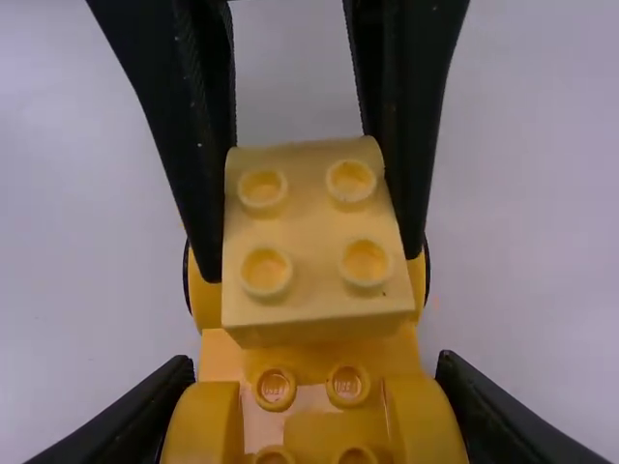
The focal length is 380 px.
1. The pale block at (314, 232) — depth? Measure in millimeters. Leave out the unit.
73
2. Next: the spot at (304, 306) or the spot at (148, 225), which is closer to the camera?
spot at (304, 306)
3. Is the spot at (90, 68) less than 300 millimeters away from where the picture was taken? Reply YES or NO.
YES.
